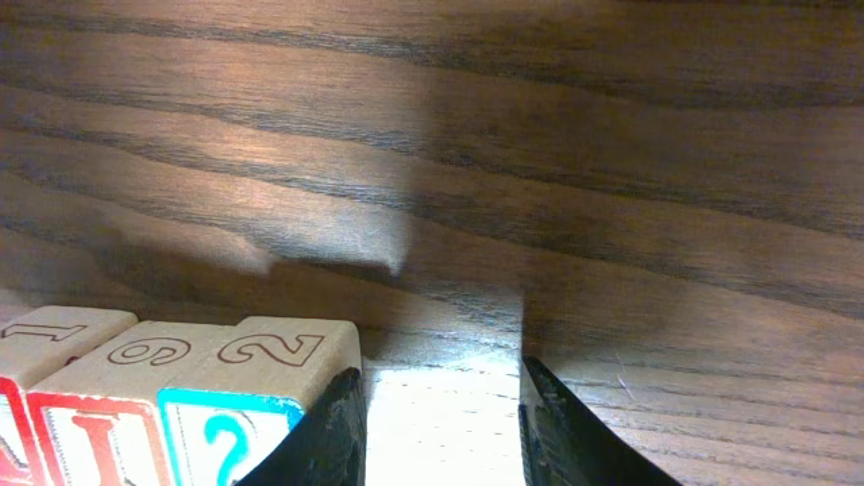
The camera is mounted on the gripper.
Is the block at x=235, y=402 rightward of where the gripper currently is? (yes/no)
no
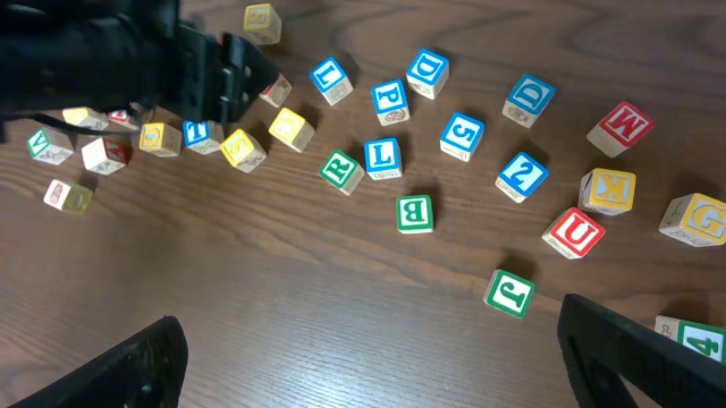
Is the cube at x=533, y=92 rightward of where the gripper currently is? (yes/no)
yes
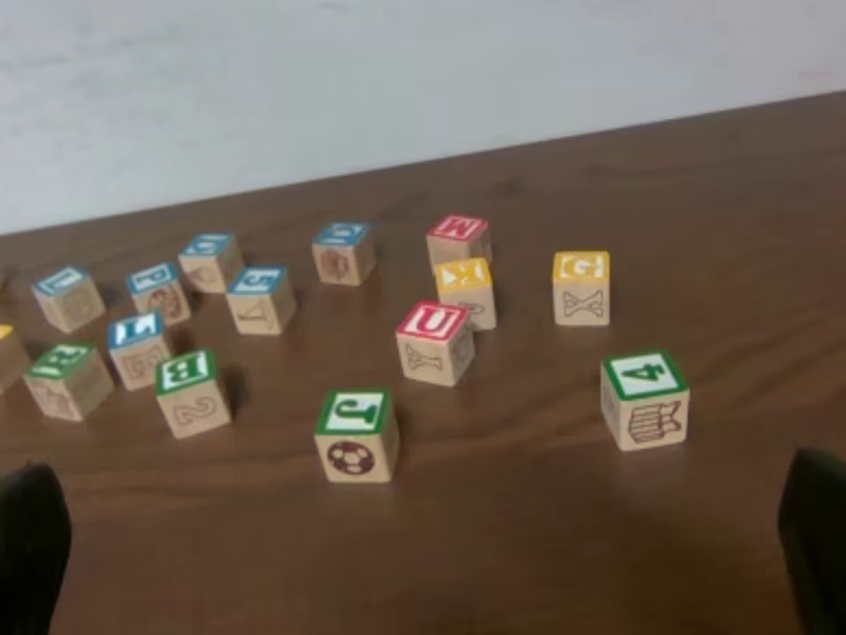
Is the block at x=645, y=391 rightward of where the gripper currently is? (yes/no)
yes
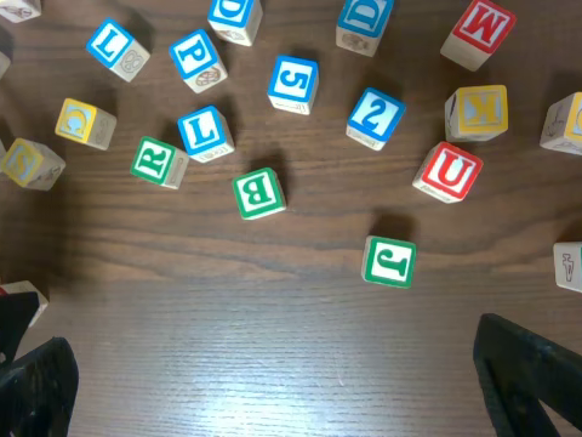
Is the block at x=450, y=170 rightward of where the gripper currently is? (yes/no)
yes
